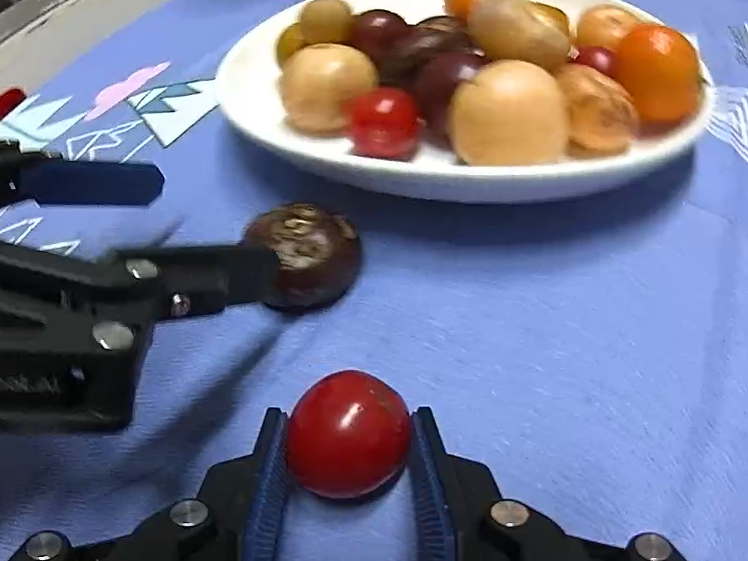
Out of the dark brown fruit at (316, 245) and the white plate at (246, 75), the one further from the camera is the white plate.
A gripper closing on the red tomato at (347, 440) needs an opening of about one inch.
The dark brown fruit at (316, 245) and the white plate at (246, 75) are five inches apart.
